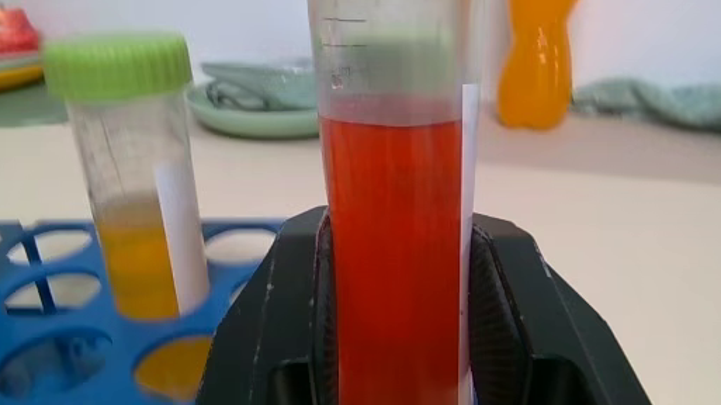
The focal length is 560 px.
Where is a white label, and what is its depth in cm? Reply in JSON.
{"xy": [176, 189], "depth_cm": 14.0}
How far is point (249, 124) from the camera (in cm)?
45.5
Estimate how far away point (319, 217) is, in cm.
10.7
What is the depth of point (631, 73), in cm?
51.9
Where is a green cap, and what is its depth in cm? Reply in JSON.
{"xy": [92, 69], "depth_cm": 12.1}
